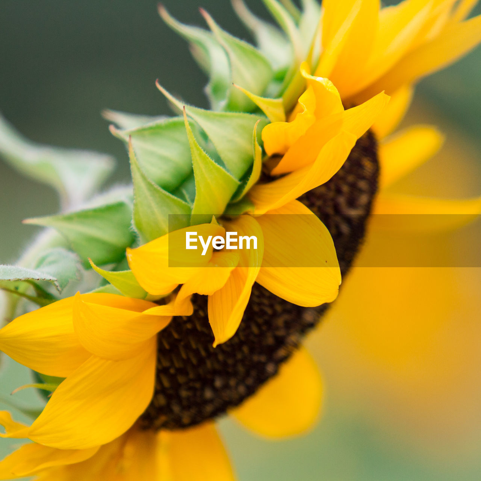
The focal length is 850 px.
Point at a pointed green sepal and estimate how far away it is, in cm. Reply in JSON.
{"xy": [209, 182], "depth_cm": 20.9}
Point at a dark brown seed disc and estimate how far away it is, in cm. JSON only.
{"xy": [263, 317], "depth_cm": 25.1}
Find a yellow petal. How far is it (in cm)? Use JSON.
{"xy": [236, 283], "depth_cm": 21.0}
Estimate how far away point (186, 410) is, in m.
0.256
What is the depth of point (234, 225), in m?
0.220
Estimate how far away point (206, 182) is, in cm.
20.9
